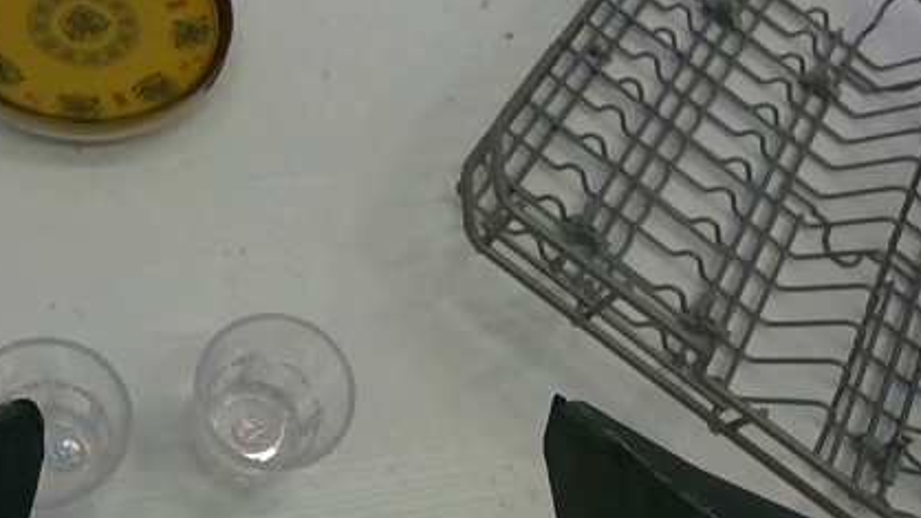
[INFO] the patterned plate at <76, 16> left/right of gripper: Left.
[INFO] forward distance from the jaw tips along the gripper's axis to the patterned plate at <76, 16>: 33.2 centimeters.
